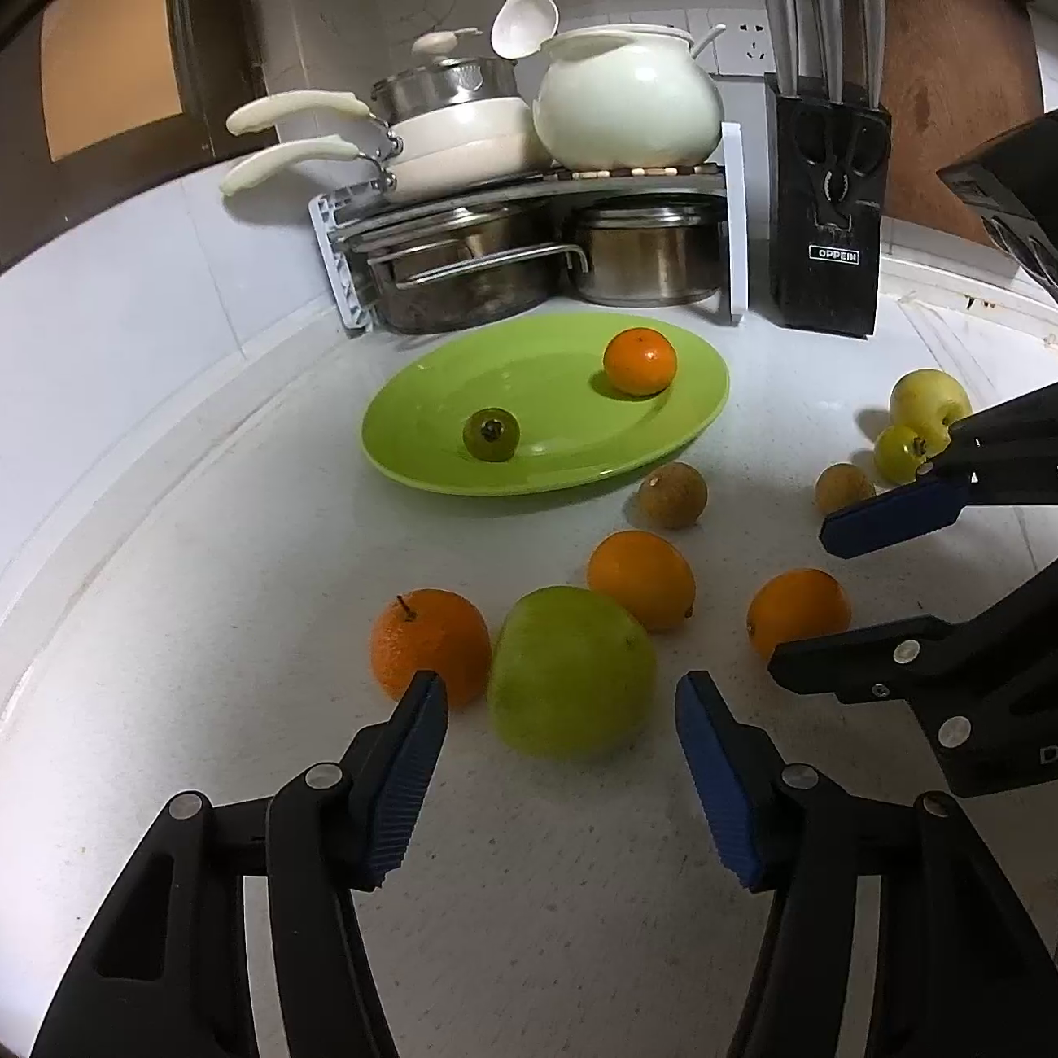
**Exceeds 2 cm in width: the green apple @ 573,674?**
yep

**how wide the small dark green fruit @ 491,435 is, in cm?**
Around 2.8 cm, I'd say.

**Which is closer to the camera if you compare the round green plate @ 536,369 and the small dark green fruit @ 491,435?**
the small dark green fruit

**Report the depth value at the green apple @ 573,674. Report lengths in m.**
Depth: 0.118 m.

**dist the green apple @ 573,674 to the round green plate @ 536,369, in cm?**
About 26.5 cm.

